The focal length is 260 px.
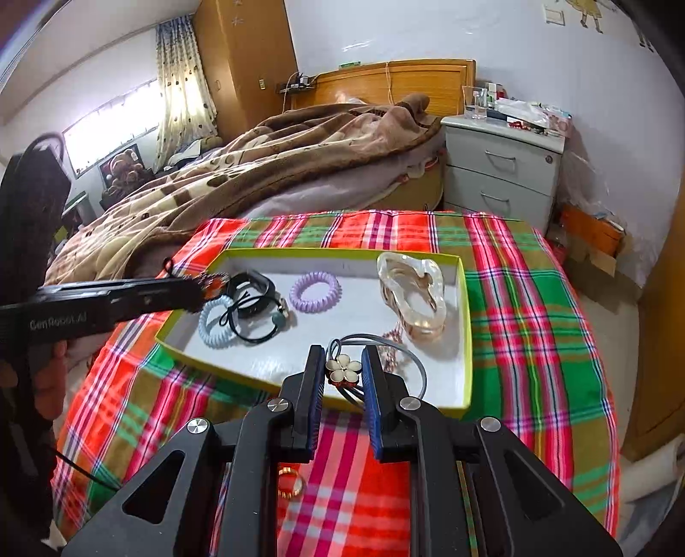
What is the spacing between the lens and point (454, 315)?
0.726 feet

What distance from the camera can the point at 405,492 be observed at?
0.13 m

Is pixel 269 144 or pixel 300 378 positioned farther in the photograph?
pixel 269 144

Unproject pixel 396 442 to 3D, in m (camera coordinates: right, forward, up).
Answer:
(0.016, 0.066, -0.045)

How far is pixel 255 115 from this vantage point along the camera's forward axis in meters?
1.60

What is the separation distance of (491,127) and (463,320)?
0.72 m

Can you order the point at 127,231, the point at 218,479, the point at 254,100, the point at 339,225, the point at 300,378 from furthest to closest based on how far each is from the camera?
the point at 254,100
the point at 127,231
the point at 339,225
the point at 300,378
the point at 218,479

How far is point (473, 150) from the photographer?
662mm

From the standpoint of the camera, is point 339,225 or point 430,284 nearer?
point 430,284

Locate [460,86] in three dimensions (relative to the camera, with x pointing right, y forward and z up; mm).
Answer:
(524, 809, 876)

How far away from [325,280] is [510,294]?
0.636 feet

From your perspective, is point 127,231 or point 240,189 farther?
point 127,231

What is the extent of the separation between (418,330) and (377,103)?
1460 mm

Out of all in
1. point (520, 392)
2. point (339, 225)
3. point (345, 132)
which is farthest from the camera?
point (345, 132)

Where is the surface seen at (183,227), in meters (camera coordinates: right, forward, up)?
(-0.358, 0.511, 0.136)

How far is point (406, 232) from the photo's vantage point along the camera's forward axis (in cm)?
32.4

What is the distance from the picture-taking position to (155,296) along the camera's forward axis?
12.5 cm

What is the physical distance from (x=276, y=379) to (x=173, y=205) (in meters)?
0.83

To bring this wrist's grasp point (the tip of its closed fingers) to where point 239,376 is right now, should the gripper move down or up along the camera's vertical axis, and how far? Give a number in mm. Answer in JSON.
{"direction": "down", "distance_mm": 30}

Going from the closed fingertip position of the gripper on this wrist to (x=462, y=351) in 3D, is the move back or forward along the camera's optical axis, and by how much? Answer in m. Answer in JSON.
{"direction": "forward", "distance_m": 0.051}

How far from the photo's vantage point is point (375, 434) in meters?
0.07

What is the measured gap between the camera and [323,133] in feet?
3.18

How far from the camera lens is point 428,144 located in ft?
2.44

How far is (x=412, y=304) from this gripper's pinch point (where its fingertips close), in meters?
0.10

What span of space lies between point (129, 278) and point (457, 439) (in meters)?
0.61

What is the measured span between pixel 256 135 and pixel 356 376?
1421 mm

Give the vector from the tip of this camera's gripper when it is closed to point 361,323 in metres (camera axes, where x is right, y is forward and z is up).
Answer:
(0.017, 0.104, 0.005)
